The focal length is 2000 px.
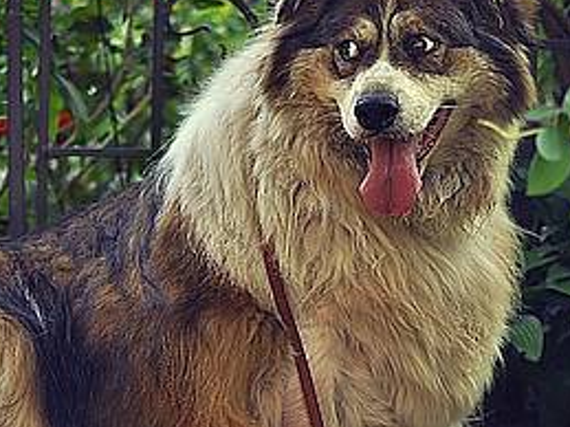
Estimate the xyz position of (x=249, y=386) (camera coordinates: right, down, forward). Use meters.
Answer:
(-0.07, 0.33, 3.82)

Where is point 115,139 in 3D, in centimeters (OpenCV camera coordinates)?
(-51, -22, 601)

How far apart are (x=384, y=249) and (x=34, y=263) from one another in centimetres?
74

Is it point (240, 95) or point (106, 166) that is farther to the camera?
point (106, 166)

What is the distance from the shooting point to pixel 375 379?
3.85 m

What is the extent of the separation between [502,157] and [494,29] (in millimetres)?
253

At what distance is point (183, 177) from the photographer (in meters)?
3.90

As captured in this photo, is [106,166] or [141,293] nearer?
[141,293]

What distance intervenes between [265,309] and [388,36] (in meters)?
0.58

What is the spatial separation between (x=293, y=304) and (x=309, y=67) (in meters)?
0.46

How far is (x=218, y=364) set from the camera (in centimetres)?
382

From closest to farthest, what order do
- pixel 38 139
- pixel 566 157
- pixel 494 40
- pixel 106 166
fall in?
1. pixel 566 157
2. pixel 494 40
3. pixel 38 139
4. pixel 106 166

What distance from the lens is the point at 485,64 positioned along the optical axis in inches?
147

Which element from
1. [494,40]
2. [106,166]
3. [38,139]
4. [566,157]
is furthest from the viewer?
[106,166]

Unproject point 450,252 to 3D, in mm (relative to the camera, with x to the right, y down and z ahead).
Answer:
(319, 75, 3888)

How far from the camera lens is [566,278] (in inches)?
193

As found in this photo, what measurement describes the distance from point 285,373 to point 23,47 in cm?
181

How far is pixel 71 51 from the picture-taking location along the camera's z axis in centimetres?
636

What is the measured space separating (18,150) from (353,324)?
4.32ft

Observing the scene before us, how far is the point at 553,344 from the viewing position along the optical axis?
4.97 m

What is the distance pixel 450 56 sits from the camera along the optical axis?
3.68 metres

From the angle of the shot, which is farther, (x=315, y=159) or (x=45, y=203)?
(x=45, y=203)

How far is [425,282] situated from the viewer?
3.84m
